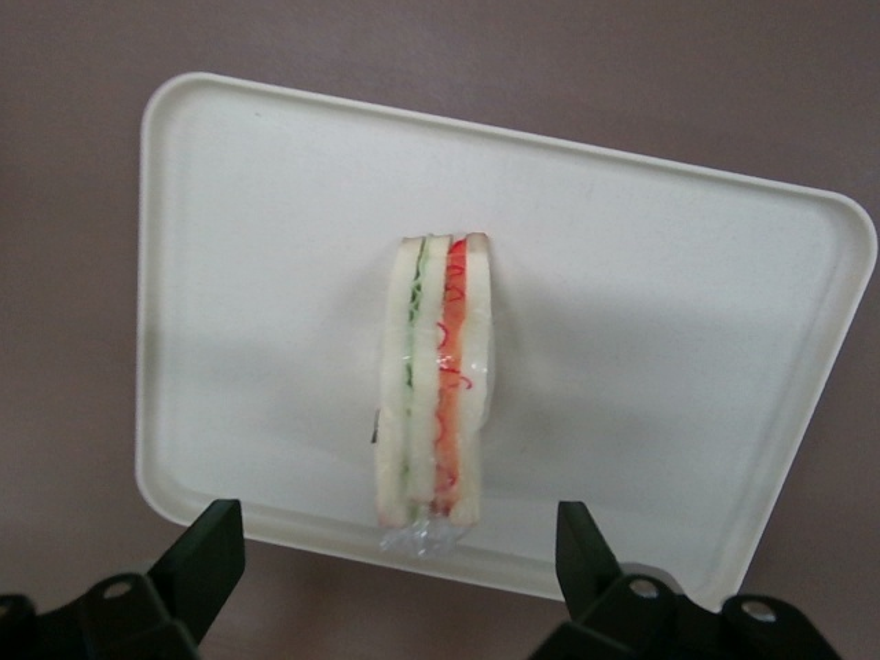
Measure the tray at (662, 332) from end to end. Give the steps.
Physical span ≈ 38.7 cm
Opposite edges: (138, 289), (810, 418)
Apparent span = √((810 - 138)² + (418 - 289)²) = 684 px
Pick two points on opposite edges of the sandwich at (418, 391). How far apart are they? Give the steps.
Physical span ≈ 4.7 cm
Opposite edges: (378, 389), (489, 397)
Apparent span = √((489 - 378)² + (397 - 389)²) = 111 px
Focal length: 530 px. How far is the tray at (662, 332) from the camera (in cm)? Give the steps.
Depth = focal length × physical span / apparent span = 530 × 38.7 / 684 = 30.0 cm
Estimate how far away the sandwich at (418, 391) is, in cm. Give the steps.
Depth = focal length × physical span / apparent span = 530 × 4.7 / 111 = 22.4 cm
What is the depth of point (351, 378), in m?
0.314
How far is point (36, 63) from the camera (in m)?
0.279
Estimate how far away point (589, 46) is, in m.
0.259
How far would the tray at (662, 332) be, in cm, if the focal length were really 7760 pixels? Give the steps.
Depth = focal length × physical span / apparent span = 7760 × 38.7 / 684 = 439.1 cm
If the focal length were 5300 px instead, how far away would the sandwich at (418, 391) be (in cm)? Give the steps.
Depth = focal length × physical span / apparent span = 5300 × 4.7 / 111 = 224.4 cm
